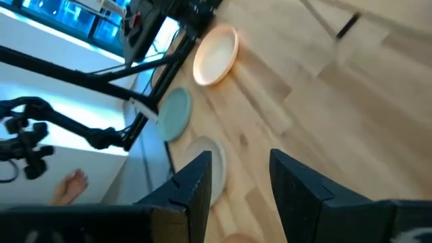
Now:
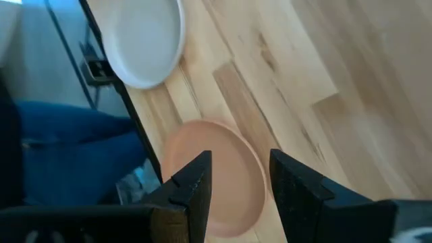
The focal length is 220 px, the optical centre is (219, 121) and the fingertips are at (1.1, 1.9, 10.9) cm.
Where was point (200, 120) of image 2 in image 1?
[236, 233]
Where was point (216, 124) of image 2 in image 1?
[249, 237]
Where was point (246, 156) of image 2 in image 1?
out of view
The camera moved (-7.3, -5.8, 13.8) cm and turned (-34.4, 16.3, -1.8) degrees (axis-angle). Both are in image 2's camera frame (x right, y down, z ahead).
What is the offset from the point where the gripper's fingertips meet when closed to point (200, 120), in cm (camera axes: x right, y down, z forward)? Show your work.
In image 1: (236, 233)
Lens distortion: small
Corrected for the turn = (236, 233) rotated by (34.4, -16.3, 1.8) degrees = (171, 92)
Parallax in x = 171 - 200 = -29 px
Pixels from centre = 171 - 219 = -48 px
Depth = (focal length * move right - pixels from centre * move ahead) / parallax = (220 * (-7.3) - (-48) * 13.8) / (-29) = (-1606 - (-662.4)) / (-29) = -943.6 / (-29) = 32.5 cm
Right of the camera = (x - centre x) * depth / focal length = (200 - 219) * 32.5 / 220 = -2.8 cm
Down from the camera = (y - centre y) * depth / focal length = (120 - 121) * 32.5 / 220 = -0.1 cm
Offset = (right, down, depth) - fingertips = (-2.8, -0.1, 32.5) - (1.1, 1.9, 10.9) = (-3.9, -2.0, 21.6) cm
Between the fingers? no
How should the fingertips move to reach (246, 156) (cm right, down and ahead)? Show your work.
In image 1: out of view, so can't triangulate
Depth by eye ~ 31.2 cm
Right of the camera = (x - centre x) * depth / focal length = (246 - 219) * 31.2 / 220 = 3.8 cm
Down from the camera = (y - centre y) * depth / focal length = (156 - 121) * 31.2 / 220 = 5.0 cm
Offset = (right, down, depth) - fingertips = (3.8, 5.0, 31.2) - (1.1, 1.9, 10.9) = (2.7, 3.1, 20.3) cm
Between the fingers? no
